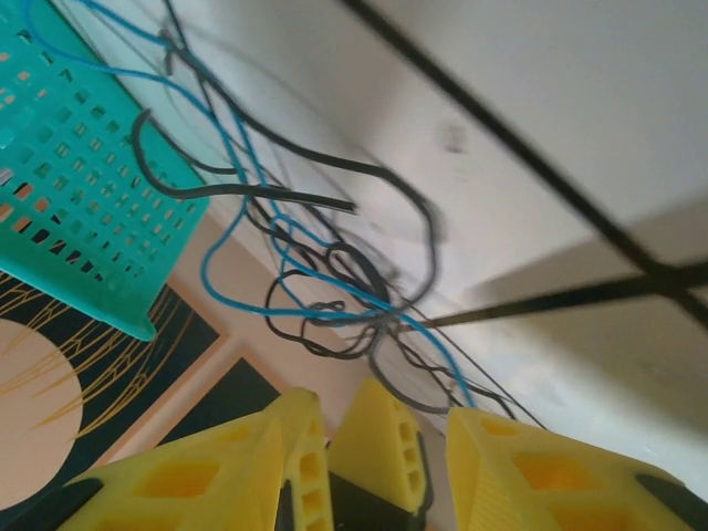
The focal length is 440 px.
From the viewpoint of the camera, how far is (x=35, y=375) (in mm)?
583

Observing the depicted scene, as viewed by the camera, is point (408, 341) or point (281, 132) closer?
point (281, 132)

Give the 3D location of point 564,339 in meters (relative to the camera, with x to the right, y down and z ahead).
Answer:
(0.040, 0.013, 0.082)

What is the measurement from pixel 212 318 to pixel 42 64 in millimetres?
450

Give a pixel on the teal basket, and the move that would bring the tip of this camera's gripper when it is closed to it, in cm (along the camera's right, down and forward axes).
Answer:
[77, 166], offset (-14.8, -8.9, 13.6)

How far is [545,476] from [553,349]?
2.6 cm

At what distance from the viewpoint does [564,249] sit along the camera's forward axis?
0.060 meters

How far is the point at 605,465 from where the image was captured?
0.215 ft

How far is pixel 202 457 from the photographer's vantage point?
0.071 metres

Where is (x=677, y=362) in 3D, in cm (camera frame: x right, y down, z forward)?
(4.5, 1.3, 6.1)

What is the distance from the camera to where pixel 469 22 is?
0.139ft

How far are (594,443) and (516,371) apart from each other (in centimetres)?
2.8

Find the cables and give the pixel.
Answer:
[385,320]

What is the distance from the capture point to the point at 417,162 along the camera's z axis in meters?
0.071

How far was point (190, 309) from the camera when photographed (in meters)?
0.616

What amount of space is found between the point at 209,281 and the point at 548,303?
0.590 meters

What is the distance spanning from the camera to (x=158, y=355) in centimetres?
60.3

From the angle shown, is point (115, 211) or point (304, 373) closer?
point (115, 211)

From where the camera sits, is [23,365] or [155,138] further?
[23,365]
